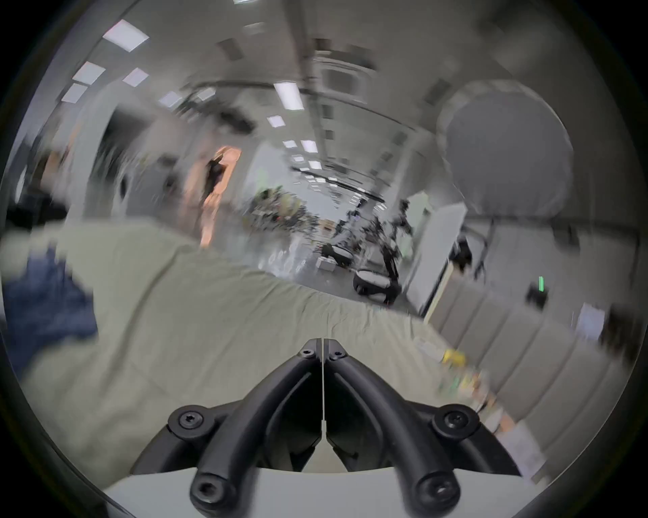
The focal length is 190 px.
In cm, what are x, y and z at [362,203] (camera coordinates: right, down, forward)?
(111.3, -160.4, 531.5)

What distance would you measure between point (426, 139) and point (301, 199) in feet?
12.321

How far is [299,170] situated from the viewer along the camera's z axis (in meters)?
5.416

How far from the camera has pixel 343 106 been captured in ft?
9.613

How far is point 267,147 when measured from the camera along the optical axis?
5340mm

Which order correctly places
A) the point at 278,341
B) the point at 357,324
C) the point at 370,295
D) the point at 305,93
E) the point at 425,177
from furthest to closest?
the point at 425,177, the point at 305,93, the point at 370,295, the point at 357,324, the point at 278,341

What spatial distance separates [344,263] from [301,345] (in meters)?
3.684

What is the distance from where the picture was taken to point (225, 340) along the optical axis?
44.3cm

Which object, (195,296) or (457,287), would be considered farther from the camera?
(457,287)

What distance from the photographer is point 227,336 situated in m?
0.465

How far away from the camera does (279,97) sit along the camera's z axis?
331.9cm

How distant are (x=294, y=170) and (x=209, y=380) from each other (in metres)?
5.966

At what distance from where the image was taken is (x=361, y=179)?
5.275 meters

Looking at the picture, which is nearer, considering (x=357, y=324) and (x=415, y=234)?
(x=357, y=324)

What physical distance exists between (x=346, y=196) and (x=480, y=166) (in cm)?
477.2

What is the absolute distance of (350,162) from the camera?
5.161m

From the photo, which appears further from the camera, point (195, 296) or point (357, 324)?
point (357, 324)

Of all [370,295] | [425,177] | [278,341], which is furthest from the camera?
[425,177]

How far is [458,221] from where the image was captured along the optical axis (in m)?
2.256

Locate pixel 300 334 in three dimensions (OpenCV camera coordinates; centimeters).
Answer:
(-8.0, 25.7, 62.1)

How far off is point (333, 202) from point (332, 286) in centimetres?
296.7

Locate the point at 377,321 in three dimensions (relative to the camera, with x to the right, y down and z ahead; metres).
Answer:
(0.280, 0.331, 0.951)

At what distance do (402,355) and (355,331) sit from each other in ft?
0.724
